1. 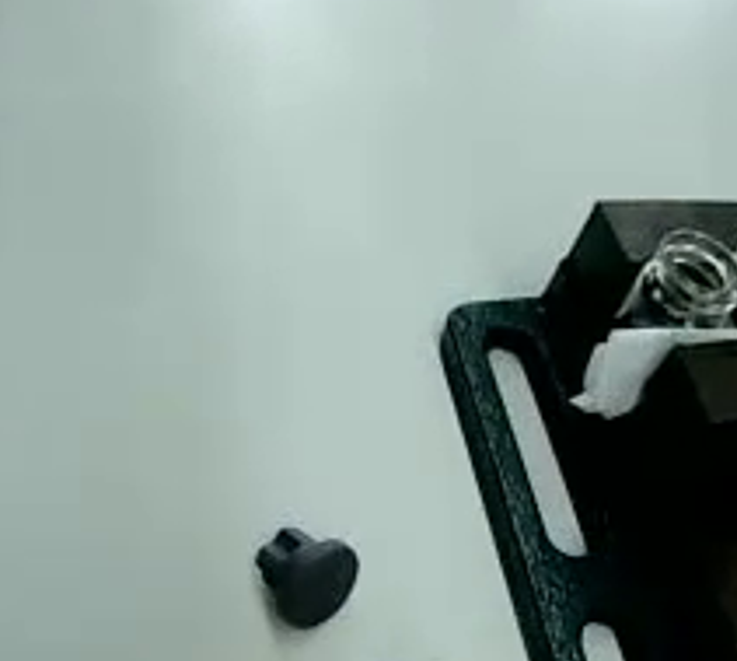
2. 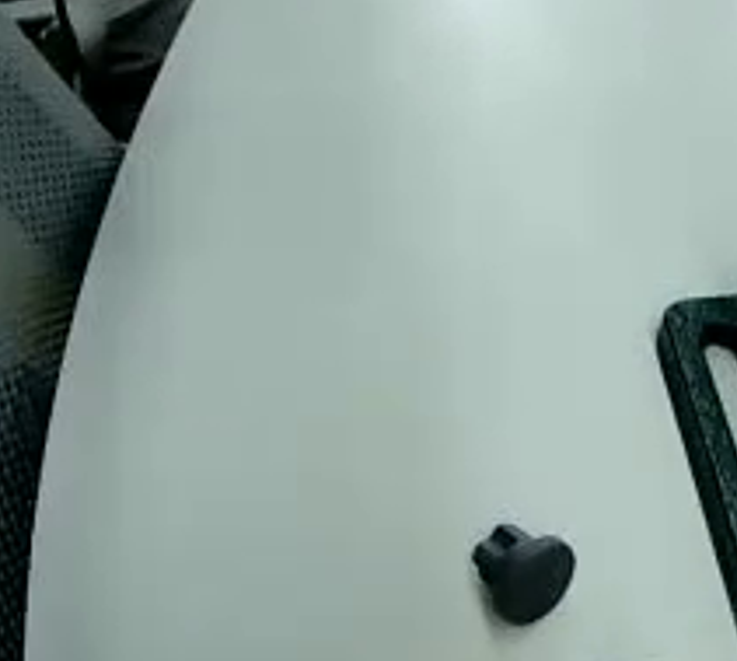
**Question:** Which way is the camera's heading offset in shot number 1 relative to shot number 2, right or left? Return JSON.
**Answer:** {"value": "right"}

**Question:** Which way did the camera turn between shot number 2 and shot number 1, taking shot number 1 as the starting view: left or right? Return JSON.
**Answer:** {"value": "left"}

